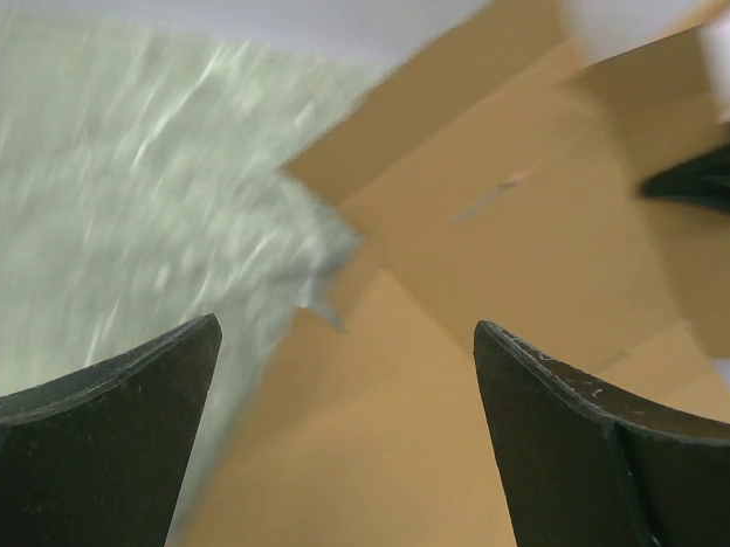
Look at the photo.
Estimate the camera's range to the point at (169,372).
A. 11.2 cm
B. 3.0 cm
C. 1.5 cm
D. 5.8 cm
A. 11.2 cm
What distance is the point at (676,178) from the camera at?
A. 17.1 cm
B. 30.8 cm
B. 30.8 cm
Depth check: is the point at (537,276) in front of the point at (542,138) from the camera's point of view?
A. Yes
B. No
B. No
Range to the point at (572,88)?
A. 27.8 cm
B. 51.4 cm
A. 27.8 cm
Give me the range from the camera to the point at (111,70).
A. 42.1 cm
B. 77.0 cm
A. 42.1 cm
